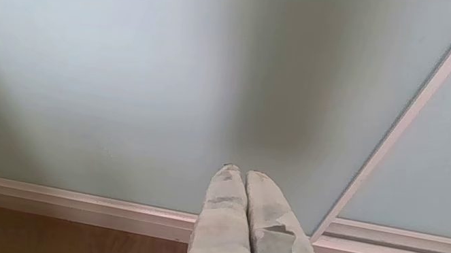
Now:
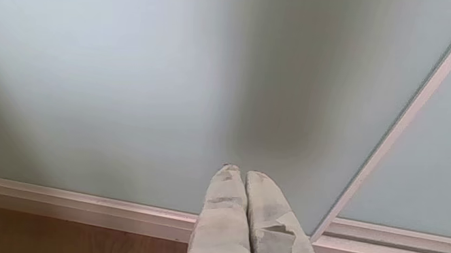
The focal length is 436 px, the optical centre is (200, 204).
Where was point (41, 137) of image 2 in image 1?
[41, 137]
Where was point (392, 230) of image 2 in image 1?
[391, 231]
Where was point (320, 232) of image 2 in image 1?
[320, 232]
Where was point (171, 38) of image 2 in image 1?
[171, 38]
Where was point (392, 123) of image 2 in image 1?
[392, 124]
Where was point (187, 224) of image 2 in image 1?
[187, 224]
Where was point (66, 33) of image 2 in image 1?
[66, 33]
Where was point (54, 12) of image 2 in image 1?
[54, 12]
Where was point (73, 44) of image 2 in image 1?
[73, 44]
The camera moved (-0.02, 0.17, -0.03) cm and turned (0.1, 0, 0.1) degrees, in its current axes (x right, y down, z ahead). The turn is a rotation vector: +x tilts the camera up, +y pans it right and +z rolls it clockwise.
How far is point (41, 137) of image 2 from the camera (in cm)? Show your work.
In image 1: (41, 137)
Lens distortion: small
Corrected for the turn = (41, 137) rotated by (-0.1, 0, -0.1) degrees = (41, 138)
Disparity in y = 138 − 137 = 1 px, too small to triangulate
Estimated depth ≈ 60.5 cm
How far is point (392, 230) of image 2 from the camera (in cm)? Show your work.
In image 1: (391, 231)
Lens distortion: small
Corrected for the turn = (391, 231) rotated by (-0.1, 0, -0.1) degrees = (391, 231)
Disparity in x = 391 − 392 = -1 px, too small to triangulate
Estimated depth ≈ 68.2 cm
